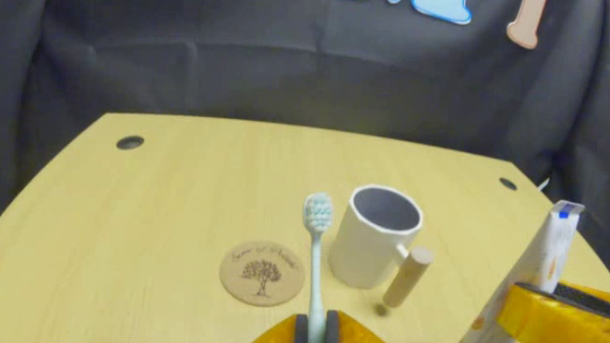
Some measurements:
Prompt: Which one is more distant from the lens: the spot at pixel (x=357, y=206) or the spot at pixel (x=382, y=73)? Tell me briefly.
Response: The spot at pixel (x=382, y=73) lies farther out.

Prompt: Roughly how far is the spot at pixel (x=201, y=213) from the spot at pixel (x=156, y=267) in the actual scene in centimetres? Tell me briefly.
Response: approx 12.9 centimeters

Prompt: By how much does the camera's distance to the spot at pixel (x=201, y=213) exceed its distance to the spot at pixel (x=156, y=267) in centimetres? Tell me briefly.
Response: Looks like 11.0 centimeters.

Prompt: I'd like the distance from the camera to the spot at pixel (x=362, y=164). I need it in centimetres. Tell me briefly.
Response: About 65.5 centimeters.

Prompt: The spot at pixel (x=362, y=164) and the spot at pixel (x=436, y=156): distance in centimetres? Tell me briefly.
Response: approx 28.7 centimeters

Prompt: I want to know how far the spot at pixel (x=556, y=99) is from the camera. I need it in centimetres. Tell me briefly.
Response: I'd estimate 77.0 centimeters.

